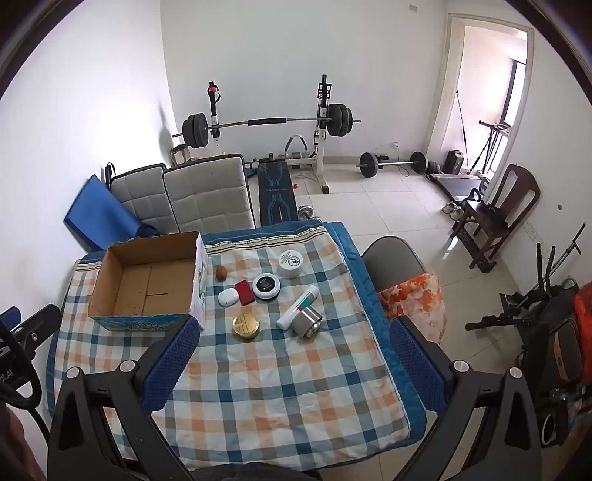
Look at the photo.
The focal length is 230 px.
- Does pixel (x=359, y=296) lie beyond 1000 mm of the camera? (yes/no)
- no
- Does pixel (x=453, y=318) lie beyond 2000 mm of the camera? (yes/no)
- no
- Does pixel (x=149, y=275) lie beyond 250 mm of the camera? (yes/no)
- yes
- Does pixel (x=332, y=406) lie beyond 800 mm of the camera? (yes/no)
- no
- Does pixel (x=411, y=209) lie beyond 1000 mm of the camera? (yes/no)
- yes
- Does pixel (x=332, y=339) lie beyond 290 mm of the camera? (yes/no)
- yes
